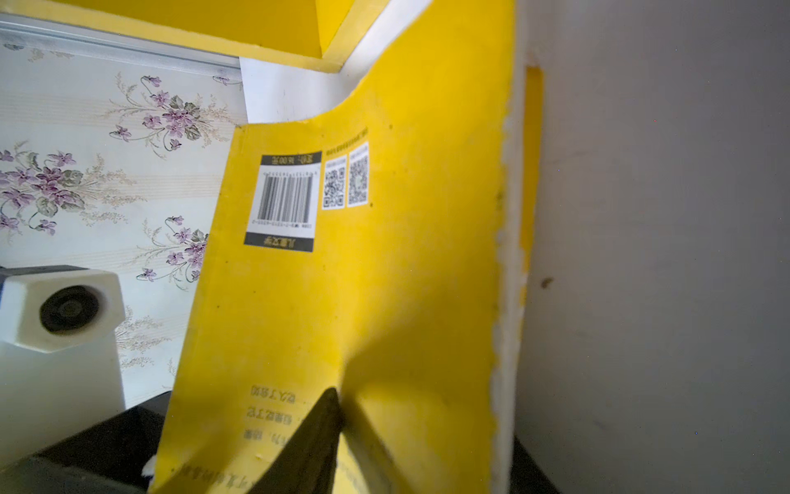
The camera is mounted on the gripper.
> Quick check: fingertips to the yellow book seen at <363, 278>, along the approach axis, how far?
Roughly 0.010 m.
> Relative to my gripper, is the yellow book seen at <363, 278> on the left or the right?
Left, no doubt.
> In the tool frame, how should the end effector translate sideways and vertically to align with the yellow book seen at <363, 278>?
Move the gripper 0.010 m to the left and 0.040 m up.
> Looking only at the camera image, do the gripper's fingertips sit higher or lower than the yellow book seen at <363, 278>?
In the camera image, the gripper's fingertips appear lower than the yellow book seen at <363, 278>.
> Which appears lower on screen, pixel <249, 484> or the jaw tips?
Pixel <249, 484> is lower in the photo.
